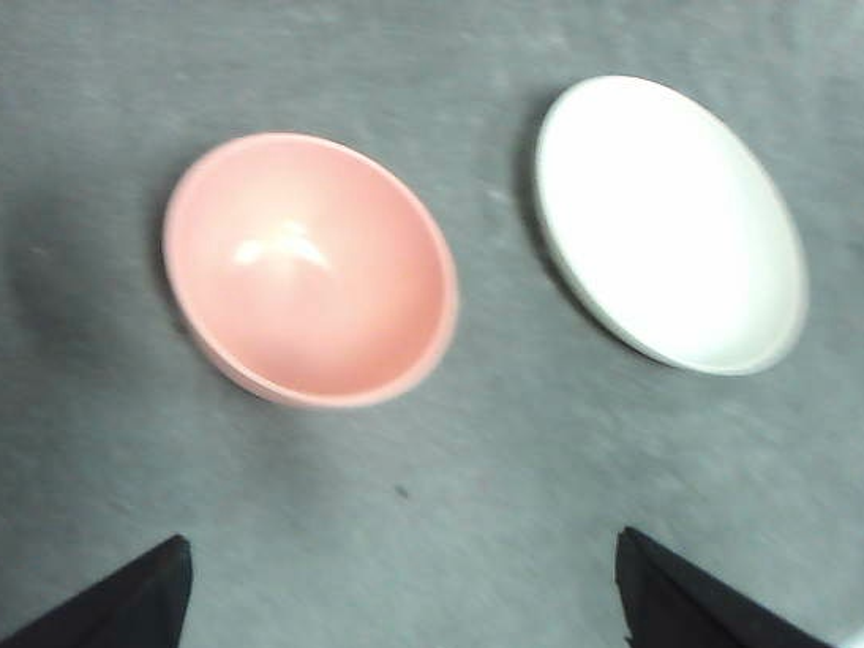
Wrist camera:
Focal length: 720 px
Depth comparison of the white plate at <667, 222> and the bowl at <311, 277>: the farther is the white plate.
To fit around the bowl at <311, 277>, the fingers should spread 126 millimetres.
